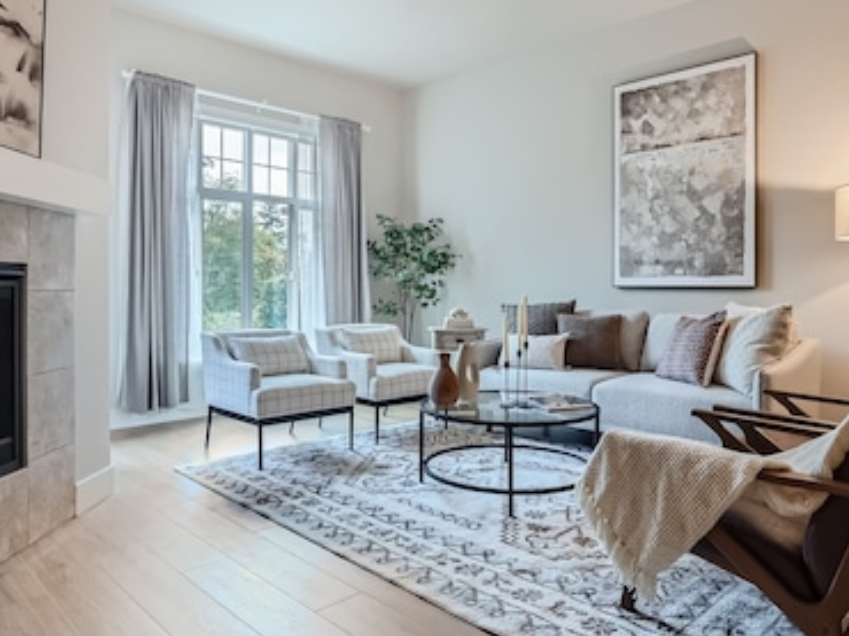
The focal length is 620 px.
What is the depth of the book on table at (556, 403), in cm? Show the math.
Edges: (528, 403), (591, 403)
Real size ≈ 33.8 cm
Apparent size = 591 - 528 = 63 px
Depth = focal length · real size / apparent size = 620 · 33.8 / 63 = 332.6 cm
